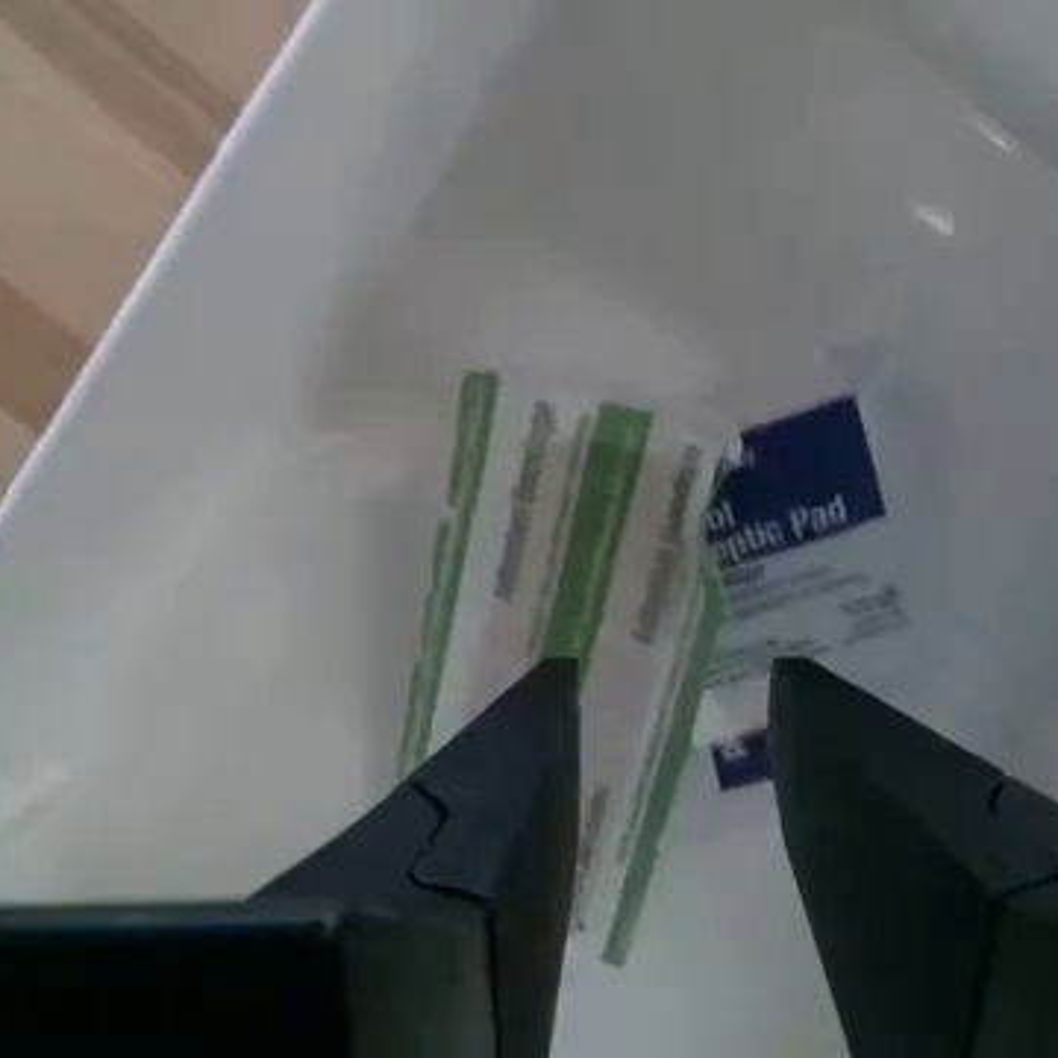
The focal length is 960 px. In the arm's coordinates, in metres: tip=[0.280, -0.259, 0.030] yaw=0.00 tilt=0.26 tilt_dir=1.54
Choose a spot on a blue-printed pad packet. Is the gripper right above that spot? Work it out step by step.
Blue-printed pad packet: pixel (797, 545)
Going straight down, the gripper lands at: (667, 636)
Error right in the picture ≈ 0.019 m
Error up in the picture ≈ 0.013 m
Picture right, in the arm's axes = (cos(yaw), sin(yaw)) = (cos(0.00), sin(0.00)) = (1.000, 0.000)
Picture up, in the arm's axes = (-sin(yaw), cos(yaw)) = (0.000, 1.000)
Move = error right · picture right + error up · picture up = 0.019 · (1.000, 0.000) + 0.013 · (0.000, 1.000) = (0.019, 0.013) m
Target = tip + move = (0.280, -0.259) + (0.019, 0.013) = (0.299, -0.246) m
Distance to move = √(0.019² + 0.013²) = 0.023 m
Lined up (within 0.02 m)? 0.023 ≥ 0.02, so no
